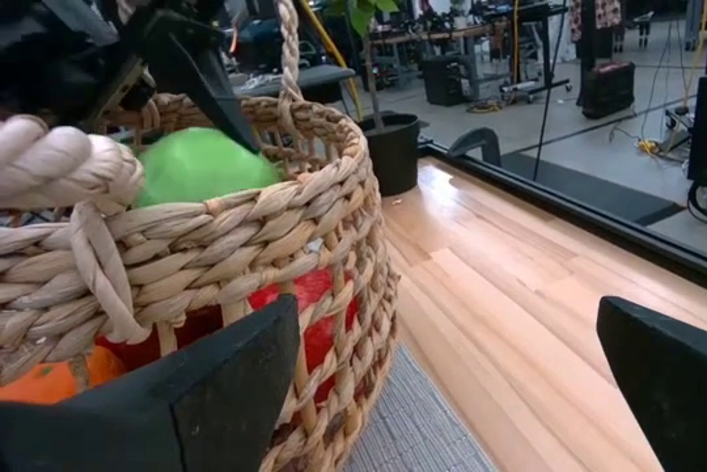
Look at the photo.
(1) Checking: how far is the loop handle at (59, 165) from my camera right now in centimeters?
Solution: 9.4 cm
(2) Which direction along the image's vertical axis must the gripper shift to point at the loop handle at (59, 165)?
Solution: Up
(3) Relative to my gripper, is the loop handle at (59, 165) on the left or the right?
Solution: Left
